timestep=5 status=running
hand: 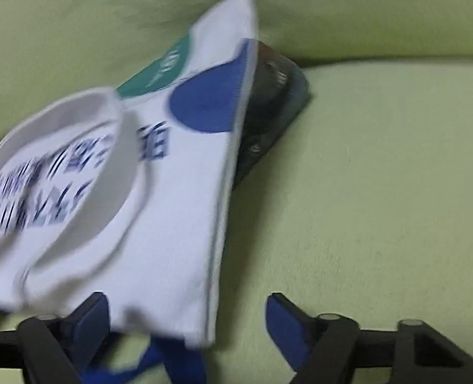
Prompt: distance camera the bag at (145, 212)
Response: Measured from the camera, the bag at (145, 212) is 21.0cm away.

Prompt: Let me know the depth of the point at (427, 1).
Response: The point at (427, 1) has a depth from the camera of 31.3cm.

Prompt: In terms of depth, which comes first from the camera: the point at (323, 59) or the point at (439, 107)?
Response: Weighing the point at (323, 59) against the point at (439, 107) for camera distance, the nearer is the point at (439, 107).

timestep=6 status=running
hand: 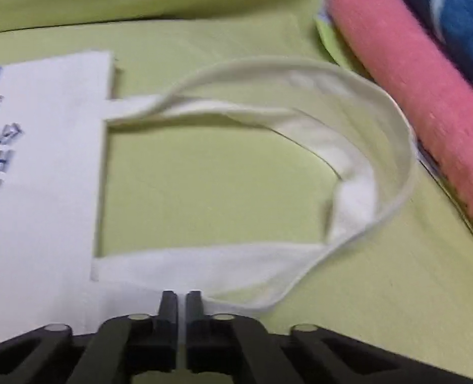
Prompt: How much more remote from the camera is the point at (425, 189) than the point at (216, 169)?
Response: Measured from the camera, the point at (425, 189) sits behind the point at (216, 169) by 7.8cm.

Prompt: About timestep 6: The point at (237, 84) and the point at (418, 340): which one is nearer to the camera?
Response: Between the point at (237, 84) and the point at (418, 340), the one more in the foreground is the point at (418, 340).

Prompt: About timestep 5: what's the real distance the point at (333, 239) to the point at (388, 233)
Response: Measured point to point, the point at (333, 239) and the point at (388, 233) are 3.3cm apart.

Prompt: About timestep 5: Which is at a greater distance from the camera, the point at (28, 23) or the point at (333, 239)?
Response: Between the point at (333, 239) and the point at (28, 23), the one that lies farther from the camera is the point at (28, 23).

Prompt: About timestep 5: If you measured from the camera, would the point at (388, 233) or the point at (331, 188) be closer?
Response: Checking the point at (388, 233) against the point at (331, 188), the one with less depth is the point at (388, 233).

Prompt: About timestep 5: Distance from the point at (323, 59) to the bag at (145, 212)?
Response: The distance from the bag at (145, 212) to the point at (323, 59) is 31.8cm.

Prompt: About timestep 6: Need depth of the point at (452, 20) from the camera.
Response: Looking through the camera, the point at (452, 20) is about 29.9cm away.

